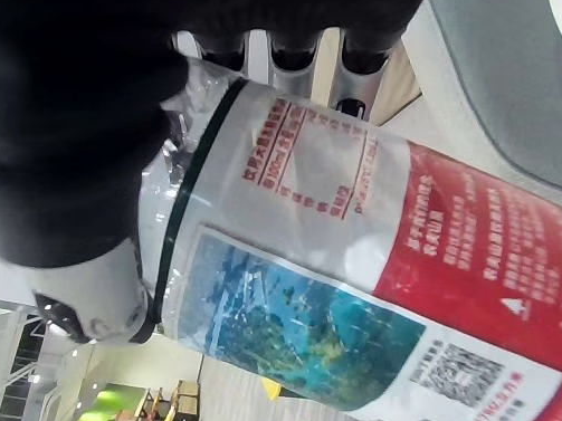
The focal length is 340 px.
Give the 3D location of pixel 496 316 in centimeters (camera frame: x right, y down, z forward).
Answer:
(4.6, 2.3, 7.6)

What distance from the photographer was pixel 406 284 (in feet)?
0.249

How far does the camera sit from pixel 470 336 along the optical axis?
76 mm

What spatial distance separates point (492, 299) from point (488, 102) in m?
0.389

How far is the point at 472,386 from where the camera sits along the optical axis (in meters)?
0.079

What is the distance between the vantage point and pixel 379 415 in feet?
0.288

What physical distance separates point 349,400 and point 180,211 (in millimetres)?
63

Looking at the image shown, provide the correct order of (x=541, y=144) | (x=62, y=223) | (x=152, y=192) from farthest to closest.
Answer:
(x=541, y=144), (x=152, y=192), (x=62, y=223)

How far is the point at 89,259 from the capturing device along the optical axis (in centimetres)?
5.9

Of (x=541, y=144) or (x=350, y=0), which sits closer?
(x=350, y=0)

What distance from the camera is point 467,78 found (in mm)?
399

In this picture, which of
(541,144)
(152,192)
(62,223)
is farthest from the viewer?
(541,144)

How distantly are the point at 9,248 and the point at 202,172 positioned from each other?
39mm

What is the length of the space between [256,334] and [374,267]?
0.032 metres

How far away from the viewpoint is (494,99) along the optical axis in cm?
39.4

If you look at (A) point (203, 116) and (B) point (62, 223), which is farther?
(A) point (203, 116)

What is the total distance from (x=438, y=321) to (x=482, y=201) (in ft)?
0.109

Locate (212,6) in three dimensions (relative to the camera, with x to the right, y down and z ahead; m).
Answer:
(-0.010, -0.031, 0.051)

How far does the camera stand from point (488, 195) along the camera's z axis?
0.298 feet

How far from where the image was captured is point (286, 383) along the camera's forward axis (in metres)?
0.087

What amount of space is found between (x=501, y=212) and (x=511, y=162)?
0.342 m

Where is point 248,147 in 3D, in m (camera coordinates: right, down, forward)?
(-0.008, -0.015, 0.080)

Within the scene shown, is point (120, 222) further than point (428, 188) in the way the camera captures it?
No
